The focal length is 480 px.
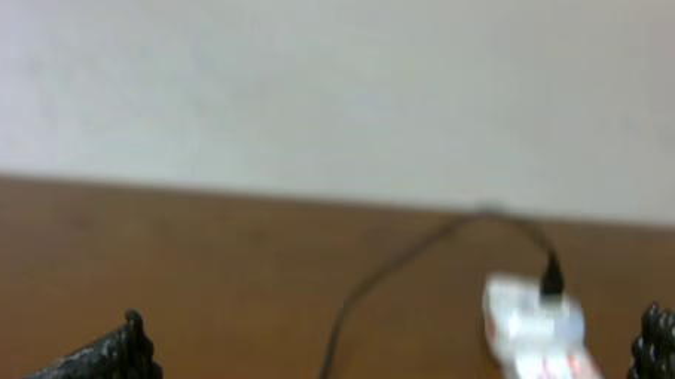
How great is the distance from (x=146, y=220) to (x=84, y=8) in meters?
0.251

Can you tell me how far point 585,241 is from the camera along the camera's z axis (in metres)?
0.553

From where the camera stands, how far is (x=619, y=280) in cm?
48.3

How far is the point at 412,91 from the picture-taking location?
1.912 feet

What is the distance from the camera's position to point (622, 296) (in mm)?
456

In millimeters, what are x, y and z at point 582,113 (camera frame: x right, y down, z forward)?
(306, -95, 575)

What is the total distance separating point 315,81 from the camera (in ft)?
1.927

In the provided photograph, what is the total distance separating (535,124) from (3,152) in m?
0.675

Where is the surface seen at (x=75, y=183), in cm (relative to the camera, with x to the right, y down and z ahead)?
(-33.9, -0.8, 66.3)

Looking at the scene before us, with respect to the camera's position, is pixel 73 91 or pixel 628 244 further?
pixel 73 91

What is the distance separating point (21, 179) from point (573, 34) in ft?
2.346

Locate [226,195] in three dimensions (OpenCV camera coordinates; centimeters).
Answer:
(-14.2, 0.8, 64.8)

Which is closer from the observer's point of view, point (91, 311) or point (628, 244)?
point (91, 311)

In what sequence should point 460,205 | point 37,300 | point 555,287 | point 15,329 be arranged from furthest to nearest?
point 460,205
point 37,300
point 15,329
point 555,287

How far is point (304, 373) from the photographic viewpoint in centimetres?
36.1

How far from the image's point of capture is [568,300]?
44.9 cm

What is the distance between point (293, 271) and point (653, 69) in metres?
0.485

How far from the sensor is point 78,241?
0.530 metres

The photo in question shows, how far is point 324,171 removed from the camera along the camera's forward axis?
0.631 m

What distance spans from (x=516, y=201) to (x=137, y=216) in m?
0.474

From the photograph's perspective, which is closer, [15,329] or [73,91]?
[15,329]

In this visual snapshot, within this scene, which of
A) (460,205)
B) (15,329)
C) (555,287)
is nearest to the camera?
(555,287)

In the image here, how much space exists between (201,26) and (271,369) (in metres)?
0.398
